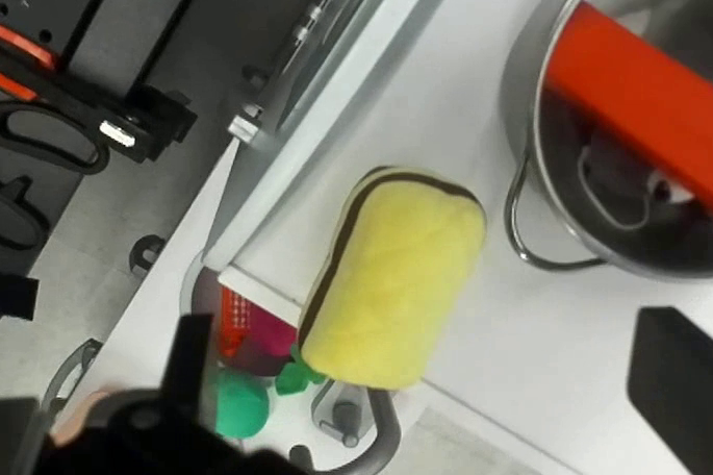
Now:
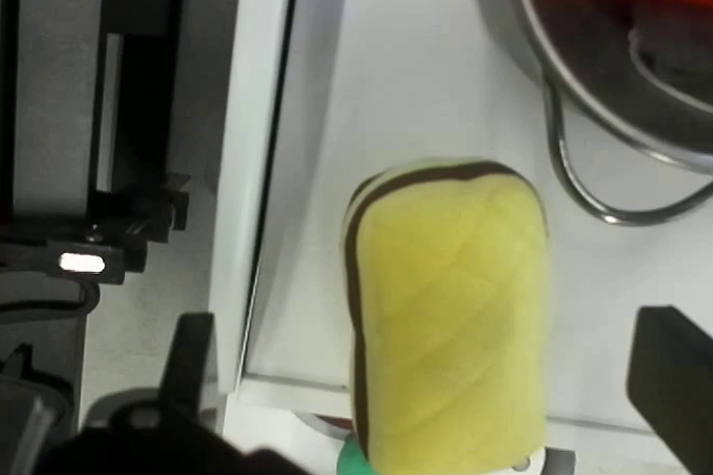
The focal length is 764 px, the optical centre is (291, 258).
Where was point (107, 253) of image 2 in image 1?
[140, 135]
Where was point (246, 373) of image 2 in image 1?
[233, 263]
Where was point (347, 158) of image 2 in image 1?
[371, 147]
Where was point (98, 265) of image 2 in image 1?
[129, 141]
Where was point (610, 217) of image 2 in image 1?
[523, 254]
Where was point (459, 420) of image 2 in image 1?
[377, 344]
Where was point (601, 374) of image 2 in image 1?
[467, 363]
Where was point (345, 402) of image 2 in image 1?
[291, 312]
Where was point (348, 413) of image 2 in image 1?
[289, 320]
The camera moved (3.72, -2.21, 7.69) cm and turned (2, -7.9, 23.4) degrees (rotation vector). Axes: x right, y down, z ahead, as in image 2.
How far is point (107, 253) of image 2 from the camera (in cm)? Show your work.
Match in image 1: (140, 135)
Lens distortion: small
Without the rotation = (140, 135) rotated by (-2, 7.9, -23.4) degrees = (215, 211)
Shift in x = 215 - 107 = 108 px
Pixels from centre = 215 - 291 = -76 px
Depth = (focal length * move right - pixels from centre * move ahead) / shift = (764 * 3.72 - (-76) * 7.69) / 108 = (2842.08 - (-584.44)) / 108 = 3426.52 / 108 = 31.7 cm
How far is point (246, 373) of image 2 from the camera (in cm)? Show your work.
Match in image 1: (233, 263)
Lens distortion: small
Without the rotation = (233, 263) rotated by (-2, 7.9, -23.4) degrees = (348, 290)
Shift in x = 348 - 246 = 102 px
Pixels from centre = 348 - 291 = 57 px
Depth = (focal length * move right - pixels from centre * move ahead) / shift = (764 * 3.72 - 57 * 7.69) / 102 = (2842.08 - 438.33) / 102 = 2403.75 / 102 = 23.6 cm
